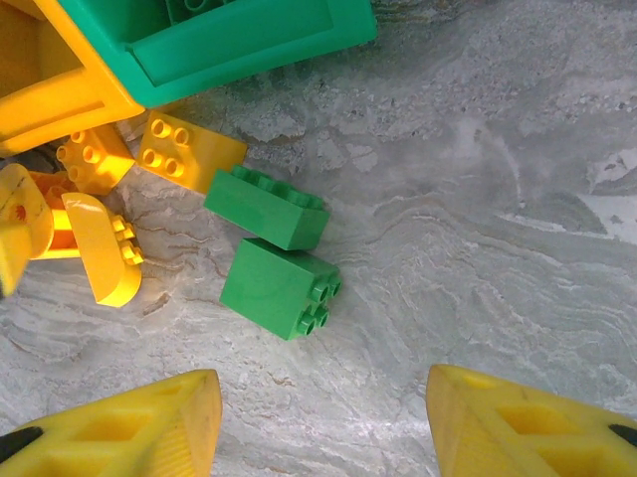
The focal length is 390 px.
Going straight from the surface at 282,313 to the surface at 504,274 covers 9.4 cm.
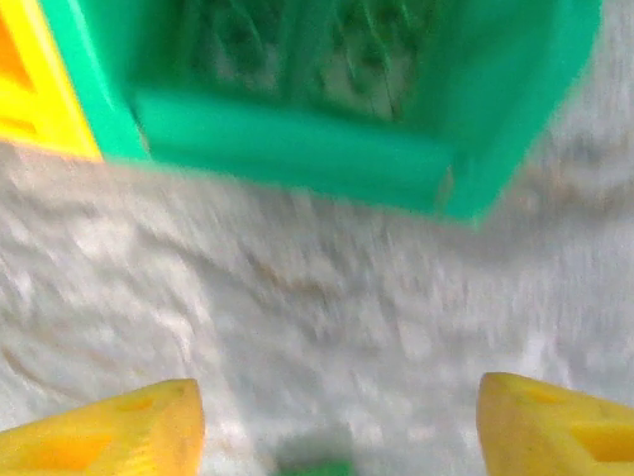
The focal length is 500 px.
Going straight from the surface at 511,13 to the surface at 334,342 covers 12.8 cm.
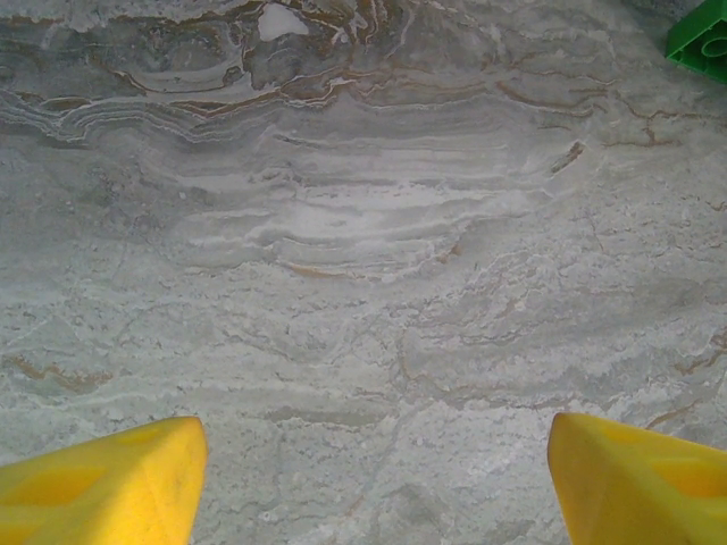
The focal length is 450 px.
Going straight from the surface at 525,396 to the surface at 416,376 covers 5.0 cm.
